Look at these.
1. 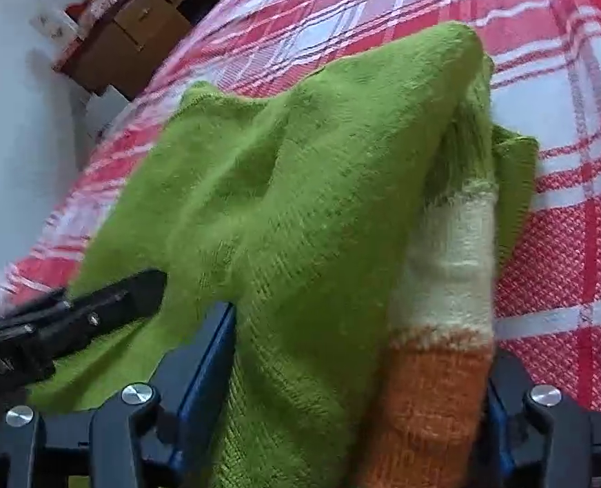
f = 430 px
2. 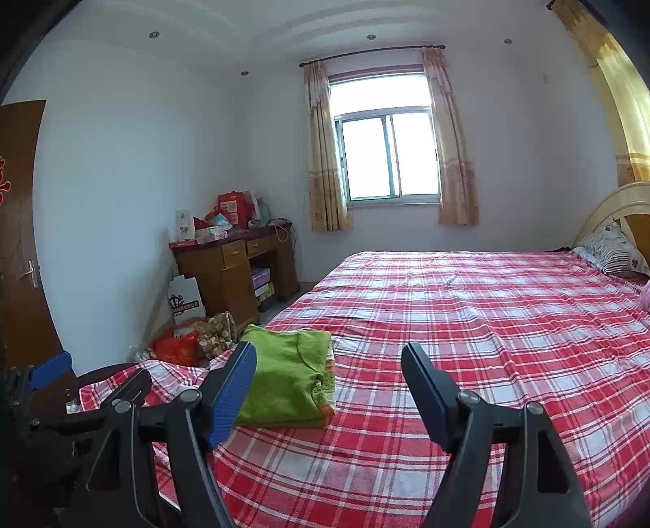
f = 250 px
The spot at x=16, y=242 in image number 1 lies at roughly 162.1 centimetres from the camera.
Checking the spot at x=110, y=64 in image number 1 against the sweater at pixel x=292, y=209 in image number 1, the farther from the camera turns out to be the spot at x=110, y=64 in image number 1.
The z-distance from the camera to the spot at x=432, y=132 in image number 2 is 197.3 centimetres.
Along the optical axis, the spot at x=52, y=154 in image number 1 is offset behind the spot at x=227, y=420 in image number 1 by 166.8 centimetres.
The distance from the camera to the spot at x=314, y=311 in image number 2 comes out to 78.3 centimetres.
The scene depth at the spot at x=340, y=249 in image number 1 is 9.1 centimetres.
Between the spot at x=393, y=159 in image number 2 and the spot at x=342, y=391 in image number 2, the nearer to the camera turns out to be the spot at x=342, y=391 in image number 2.
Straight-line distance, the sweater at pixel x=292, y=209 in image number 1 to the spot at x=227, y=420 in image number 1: 5.3 centimetres.
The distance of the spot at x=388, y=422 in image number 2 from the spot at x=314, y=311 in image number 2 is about 48.3 centimetres.
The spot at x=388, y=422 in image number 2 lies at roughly 33.6 centimetres from the camera.
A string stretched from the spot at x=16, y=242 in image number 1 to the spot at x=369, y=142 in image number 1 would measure 201.5 centimetres.
